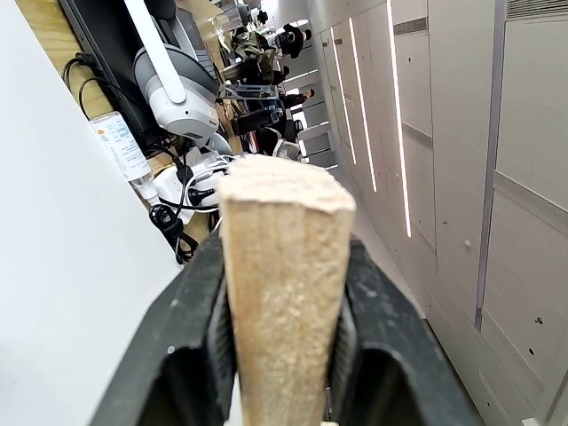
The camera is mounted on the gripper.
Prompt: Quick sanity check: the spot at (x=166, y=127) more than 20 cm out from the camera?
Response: yes

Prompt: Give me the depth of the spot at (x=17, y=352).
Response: 20.0 cm.

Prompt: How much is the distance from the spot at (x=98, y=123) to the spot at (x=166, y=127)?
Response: Just about 10.9 cm.

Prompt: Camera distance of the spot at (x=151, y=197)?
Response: Its depth is about 40.5 cm.

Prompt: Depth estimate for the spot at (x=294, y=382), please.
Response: Close to 6.6 cm.

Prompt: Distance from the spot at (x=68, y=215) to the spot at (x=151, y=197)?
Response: Roughly 13.4 cm in a straight line.

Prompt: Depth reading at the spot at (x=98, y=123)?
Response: It's roughly 33.1 cm from the lens.

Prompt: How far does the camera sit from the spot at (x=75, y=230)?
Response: 27.9 cm.

